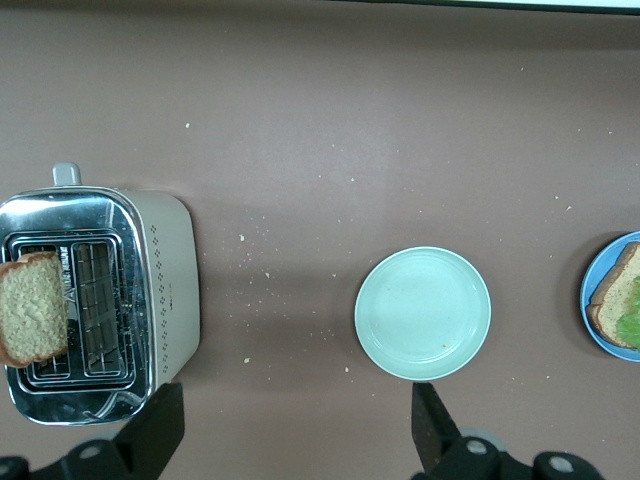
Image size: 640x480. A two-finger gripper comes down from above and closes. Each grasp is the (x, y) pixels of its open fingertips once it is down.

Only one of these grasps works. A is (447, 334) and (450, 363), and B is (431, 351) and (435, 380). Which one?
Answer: B

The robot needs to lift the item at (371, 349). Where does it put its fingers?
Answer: [[430, 385], [431, 344]]

